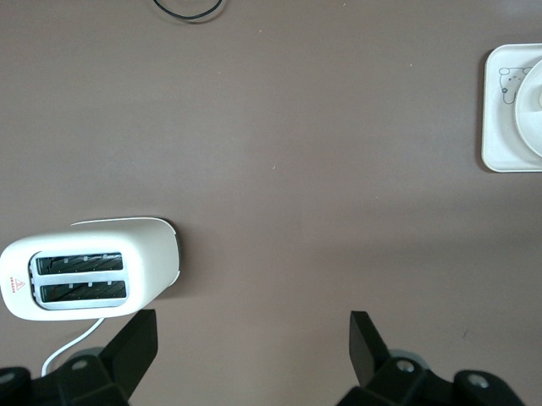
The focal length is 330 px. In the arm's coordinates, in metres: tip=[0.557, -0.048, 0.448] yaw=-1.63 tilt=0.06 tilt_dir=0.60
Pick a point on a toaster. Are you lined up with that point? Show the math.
Toaster: at (89, 280)
Spot straight below the gripper: (277, 229)
Offset right in the image ≈ -0.275 m
Offset up in the image ≈ -0.056 m
Image right, in the arm's axes = (cos(yaw), sin(yaw)) = (cos(-1.63), sin(-1.63)) = (-0.059, -0.998)
Image up, in the arm's axes = (-sin(yaw), cos(yaw)) = (0.998, -0.059)
Move = offset right × image right + offset up × image up = -0.275 × (-0.059, -0.998) + (-0.056) × (0.998, -0.059) = (-0.040, 0.278) m
New position = tip + move = (0.557, -0.048) + (-0.040, 0.278) = (0.517, 0.230) m
Distance to move = √((-0.040)² + 0.278²) = 0.281 m
Lined up (within 0.02 m)? 0.281 ≥ 0.02, so no
